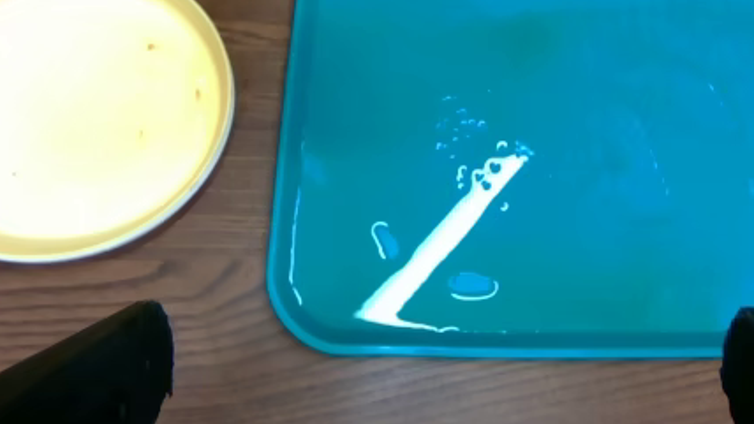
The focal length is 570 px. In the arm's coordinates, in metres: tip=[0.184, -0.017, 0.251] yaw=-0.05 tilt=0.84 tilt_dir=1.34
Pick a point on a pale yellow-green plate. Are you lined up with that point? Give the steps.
Pale yellow-green plate: pixel (60, 83)
Spot straight below the gripper: (361, 343)
Error right in the image ≈ -0.192 m
Error up in the image ≈ 0.148 m
Image right, in the arm's axes = (cos(yaw), sin(yaw)) = (cos(-0.05), sin(-0.05)) = (0.999, -0.050)
Image up, in the arm's axes = (-sin(yaw), cos(yaw)) = (0.050, 0.999)
Move = error right × image right + error up × image up = -0.192 × (0.999, -0.050) + 0.148 × (0.050, 0.999) = (-0.184, 0.157) m
New position = tip + move = (0.184, -0.017) + (-0.184, 0.157) = (0.000, 0.140) m
Distance to move = √((-0.184)² + 0.157²) = 0.242 m
Lined up (within 0.02 m)? 0.242 ≥ 0.02, so no
